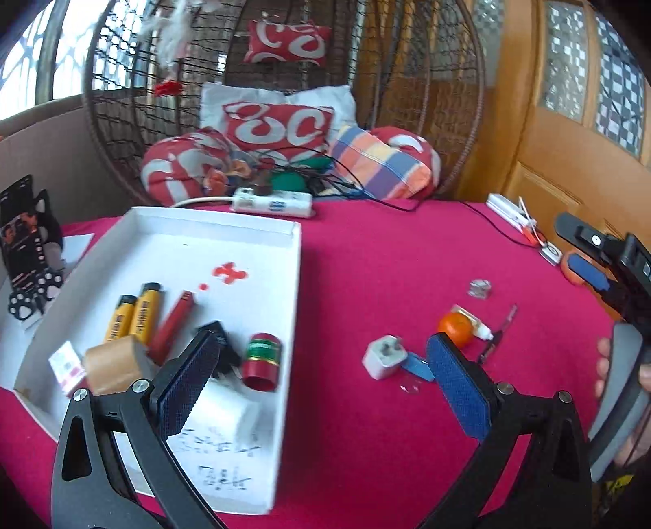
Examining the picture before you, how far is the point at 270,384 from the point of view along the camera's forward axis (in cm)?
17.9

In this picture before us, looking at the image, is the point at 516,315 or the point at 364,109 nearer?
the point at 516,315

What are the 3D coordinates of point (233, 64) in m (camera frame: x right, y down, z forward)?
(-0.333, -0.755, 0.669)

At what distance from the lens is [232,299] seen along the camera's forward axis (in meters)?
0.25

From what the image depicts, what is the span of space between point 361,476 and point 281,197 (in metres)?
0.38

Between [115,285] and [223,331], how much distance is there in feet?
0.55

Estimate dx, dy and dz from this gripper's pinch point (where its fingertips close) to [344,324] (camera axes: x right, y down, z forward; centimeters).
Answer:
(2.3, 2.4, 11.6)

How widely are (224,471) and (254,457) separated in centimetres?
2.6

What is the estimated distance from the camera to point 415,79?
2.107 feet

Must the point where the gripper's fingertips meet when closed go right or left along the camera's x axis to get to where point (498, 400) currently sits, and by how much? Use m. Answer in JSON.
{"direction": "right", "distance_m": 0.057}

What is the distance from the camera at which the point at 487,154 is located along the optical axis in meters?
0.59

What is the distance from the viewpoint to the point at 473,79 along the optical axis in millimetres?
458

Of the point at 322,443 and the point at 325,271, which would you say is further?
the point at 325,271

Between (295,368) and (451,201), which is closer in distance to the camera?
(295,368)

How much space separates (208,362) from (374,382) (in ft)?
0.51

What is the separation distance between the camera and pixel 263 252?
0.31 meters

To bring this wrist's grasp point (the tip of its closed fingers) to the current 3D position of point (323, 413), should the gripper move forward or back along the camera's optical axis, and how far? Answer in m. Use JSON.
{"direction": "forward", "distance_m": 0.043}

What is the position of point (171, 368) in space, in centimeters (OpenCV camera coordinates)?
(-5.5, 3.7, 7.4)

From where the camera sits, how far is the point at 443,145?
0.60 m

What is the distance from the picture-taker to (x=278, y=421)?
0.437ft

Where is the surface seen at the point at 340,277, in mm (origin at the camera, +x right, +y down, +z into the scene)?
(22, 14, 301)

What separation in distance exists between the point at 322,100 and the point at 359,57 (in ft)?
0.91

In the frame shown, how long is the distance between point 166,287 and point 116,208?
507mm

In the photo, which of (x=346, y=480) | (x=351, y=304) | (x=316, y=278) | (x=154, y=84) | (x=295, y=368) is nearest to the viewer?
(x=346, y=480)

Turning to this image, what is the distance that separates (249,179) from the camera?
1.889 feet

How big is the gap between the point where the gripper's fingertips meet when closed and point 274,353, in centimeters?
7.0

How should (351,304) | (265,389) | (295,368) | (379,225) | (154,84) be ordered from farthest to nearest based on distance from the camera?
(154,84) > (379,225) > (351,304) > (295,368) > (265,389)
